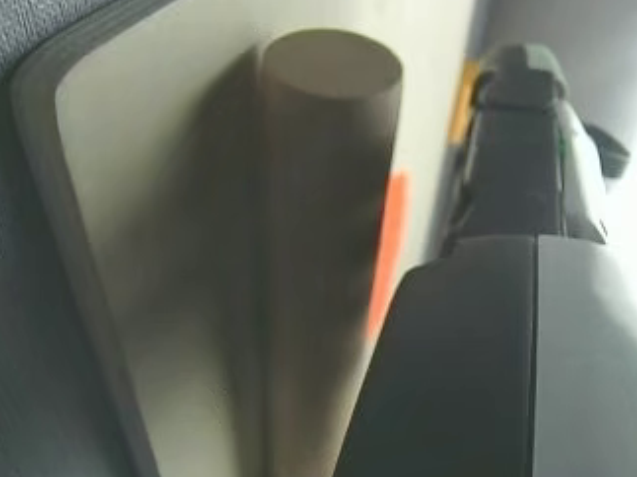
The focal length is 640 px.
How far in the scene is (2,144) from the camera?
88 millimetres

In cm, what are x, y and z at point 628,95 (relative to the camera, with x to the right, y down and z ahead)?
(18.2, -8.5, 36.2)

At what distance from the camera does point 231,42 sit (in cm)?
11.7

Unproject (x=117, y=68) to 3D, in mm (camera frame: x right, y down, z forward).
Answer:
(-27, -23, 93)

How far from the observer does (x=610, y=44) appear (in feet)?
1.147

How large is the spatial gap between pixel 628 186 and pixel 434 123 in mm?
192

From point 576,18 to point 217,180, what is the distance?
297 mm

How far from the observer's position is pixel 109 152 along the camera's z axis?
0.319 feet

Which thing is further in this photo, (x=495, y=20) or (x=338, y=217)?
(x=495, y=20)

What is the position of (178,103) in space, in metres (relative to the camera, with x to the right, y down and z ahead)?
(-0.022, -0.021, 0.108)

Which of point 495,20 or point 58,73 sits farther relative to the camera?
point 495,20

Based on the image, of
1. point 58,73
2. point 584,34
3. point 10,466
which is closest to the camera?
point 58,73

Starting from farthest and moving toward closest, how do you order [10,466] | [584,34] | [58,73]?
[584,34], [10,466], [58,73]

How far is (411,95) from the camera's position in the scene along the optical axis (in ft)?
0.757

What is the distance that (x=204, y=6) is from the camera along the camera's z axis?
10.7cm

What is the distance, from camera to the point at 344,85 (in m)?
0.101

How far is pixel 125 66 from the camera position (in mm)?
94

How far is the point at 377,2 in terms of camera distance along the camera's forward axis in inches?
6.91

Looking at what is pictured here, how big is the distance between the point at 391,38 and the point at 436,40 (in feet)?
0.176

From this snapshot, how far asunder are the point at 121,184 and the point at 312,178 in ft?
0.096
